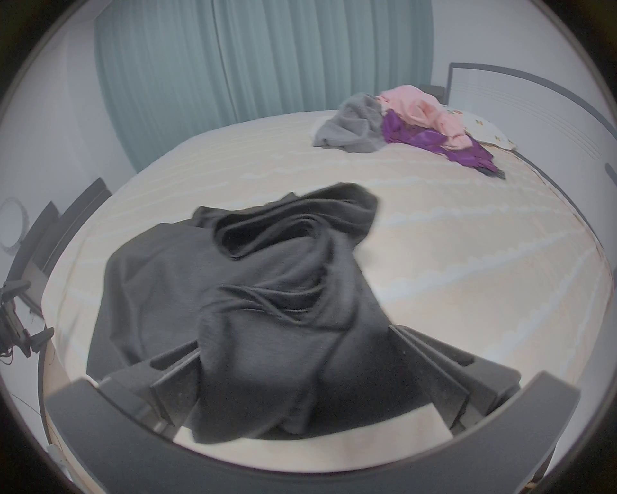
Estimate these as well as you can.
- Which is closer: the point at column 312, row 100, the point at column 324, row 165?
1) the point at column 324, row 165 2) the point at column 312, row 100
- 1
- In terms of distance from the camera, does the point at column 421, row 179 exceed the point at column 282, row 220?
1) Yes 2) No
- 1
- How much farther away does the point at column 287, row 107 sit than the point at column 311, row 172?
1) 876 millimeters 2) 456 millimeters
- 1
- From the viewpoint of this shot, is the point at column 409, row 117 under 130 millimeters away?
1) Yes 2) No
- 2
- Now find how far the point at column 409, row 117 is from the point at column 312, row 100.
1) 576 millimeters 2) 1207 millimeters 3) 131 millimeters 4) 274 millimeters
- 2
